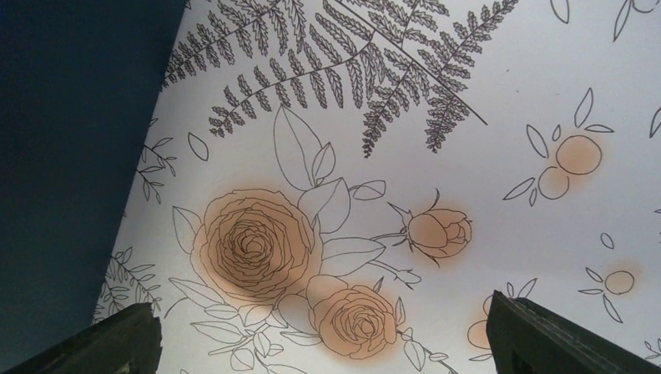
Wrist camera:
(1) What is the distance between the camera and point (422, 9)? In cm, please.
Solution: About 9.7 centimetres.
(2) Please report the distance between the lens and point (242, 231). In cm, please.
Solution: About 11.2 centimetres.
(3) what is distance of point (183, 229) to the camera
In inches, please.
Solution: About 4.4 inches.
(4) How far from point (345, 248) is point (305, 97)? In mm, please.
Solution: About 47 millimetres.
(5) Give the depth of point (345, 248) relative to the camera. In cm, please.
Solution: About 11.2 centimetres.
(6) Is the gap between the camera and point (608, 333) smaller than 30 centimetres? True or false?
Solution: True.
